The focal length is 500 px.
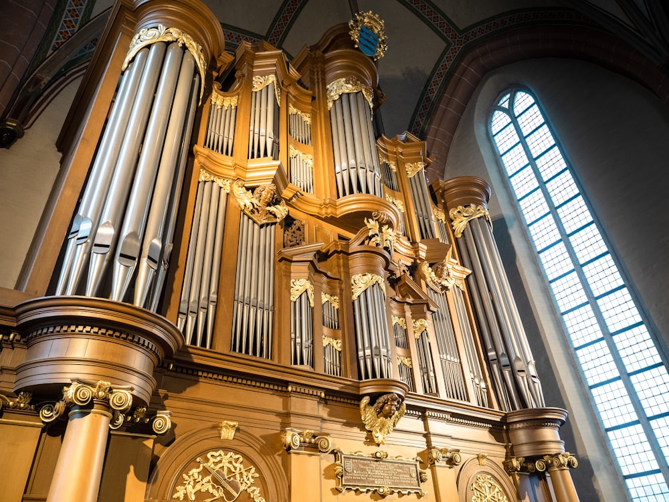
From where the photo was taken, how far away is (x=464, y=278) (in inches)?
356

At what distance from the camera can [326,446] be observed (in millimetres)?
5164

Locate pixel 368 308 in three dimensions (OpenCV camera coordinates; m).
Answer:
(0.43, 0.73, 6.34)

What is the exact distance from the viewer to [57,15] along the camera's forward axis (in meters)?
9.10

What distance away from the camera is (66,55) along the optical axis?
9414 mm

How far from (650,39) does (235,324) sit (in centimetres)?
1094

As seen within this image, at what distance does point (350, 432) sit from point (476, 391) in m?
2.64

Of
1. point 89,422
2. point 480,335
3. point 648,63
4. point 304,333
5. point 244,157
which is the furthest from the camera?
point 648,63

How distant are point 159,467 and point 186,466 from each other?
256mm

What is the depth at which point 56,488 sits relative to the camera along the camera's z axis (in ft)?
10.2

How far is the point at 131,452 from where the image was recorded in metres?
4.04

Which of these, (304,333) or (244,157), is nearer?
(304,333)

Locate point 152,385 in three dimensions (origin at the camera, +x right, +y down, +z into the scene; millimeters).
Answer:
(-1491, 1103, 4051)

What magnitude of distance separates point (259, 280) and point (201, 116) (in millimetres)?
2734

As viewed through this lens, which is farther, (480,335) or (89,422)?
(480,335)

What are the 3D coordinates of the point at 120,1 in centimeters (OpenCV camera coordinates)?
(-289, -338, 669)

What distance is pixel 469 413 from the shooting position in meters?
6.85

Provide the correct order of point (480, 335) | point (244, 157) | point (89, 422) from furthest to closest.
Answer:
point (480, 335)
point (244, 157)
point (89, 422)

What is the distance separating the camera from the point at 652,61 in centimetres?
1071

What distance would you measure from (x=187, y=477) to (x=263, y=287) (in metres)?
2.19

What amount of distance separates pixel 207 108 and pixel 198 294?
3.23 m

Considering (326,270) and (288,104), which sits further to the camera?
(288,104)

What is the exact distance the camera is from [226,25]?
38.0ft
